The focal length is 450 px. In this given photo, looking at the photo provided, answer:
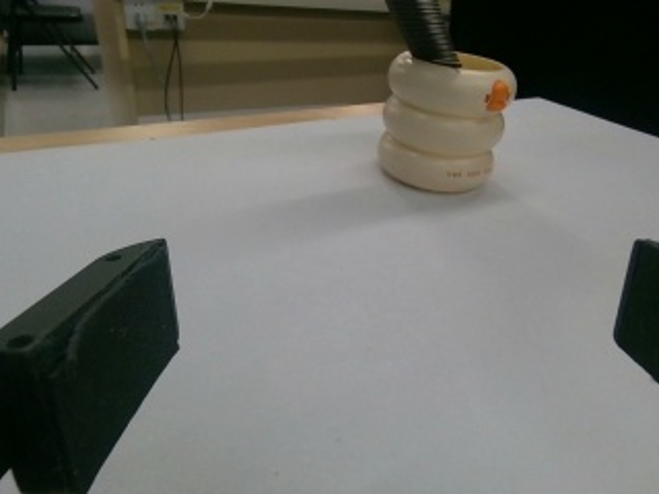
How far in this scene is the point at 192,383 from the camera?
0.643ft

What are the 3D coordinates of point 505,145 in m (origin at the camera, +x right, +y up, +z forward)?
(0.200, 0.116, 0.499)

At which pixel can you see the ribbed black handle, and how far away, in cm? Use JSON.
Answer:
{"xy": [421, 29], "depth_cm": 31.8}

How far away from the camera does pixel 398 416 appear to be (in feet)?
0.622

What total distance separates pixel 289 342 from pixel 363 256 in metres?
0.091

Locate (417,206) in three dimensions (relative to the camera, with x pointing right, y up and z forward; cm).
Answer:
(7.0, 3.2, 35.4)

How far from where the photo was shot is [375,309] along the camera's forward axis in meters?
0.247

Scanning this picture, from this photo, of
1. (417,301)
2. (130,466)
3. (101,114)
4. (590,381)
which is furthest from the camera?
(101,114)

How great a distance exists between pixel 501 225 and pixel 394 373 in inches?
7.26

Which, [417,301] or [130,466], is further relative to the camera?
[417,301]

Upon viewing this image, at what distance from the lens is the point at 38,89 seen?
109.36 inches

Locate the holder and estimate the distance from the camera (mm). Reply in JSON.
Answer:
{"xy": [445, 122], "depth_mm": 340}

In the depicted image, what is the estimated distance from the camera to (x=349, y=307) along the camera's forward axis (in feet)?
0.809

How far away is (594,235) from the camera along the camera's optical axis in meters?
0.339

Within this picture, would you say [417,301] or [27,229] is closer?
[417,301]

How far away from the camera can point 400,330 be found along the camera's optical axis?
234 mm

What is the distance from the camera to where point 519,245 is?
316 millimetres

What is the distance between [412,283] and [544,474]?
0.125 meters

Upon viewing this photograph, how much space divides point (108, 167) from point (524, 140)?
1.440ft
